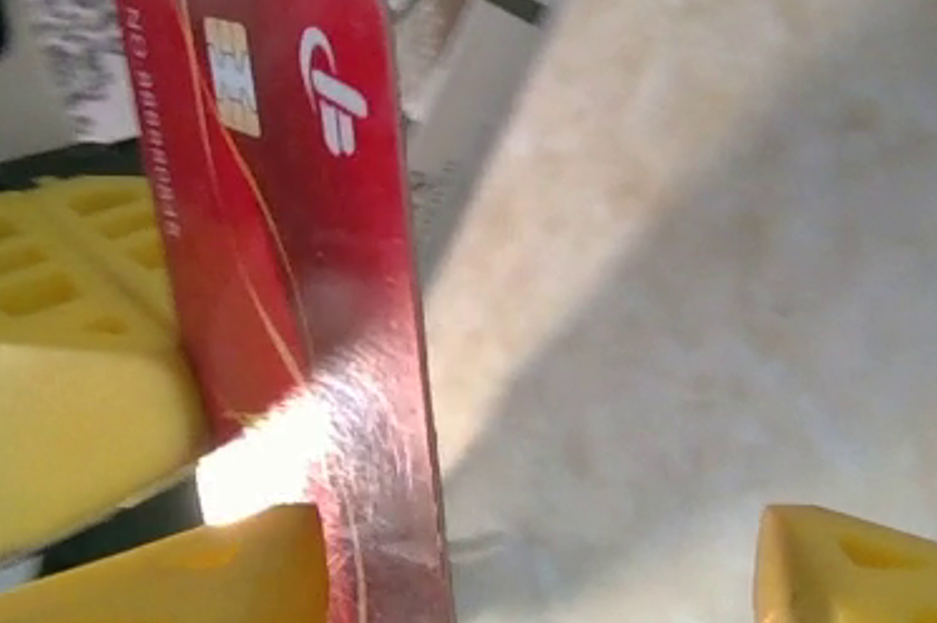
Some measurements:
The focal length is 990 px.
Distance and direction, both horizontal and vertical, from the gripper's aim to the red credit card? A rough figure will do.
0.03 meters to the left / 0.04 meters up
Could you estimate how far the red credit card is from the camera? A rough figure will do.
0.09 meters
